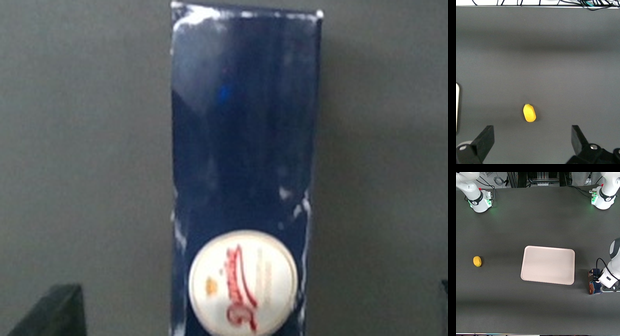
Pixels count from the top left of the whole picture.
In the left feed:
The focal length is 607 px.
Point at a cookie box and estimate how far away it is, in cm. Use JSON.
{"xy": [245, 236], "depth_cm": 17.7}
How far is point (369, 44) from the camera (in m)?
0.29
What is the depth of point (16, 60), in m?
0.28
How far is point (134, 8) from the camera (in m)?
0.28
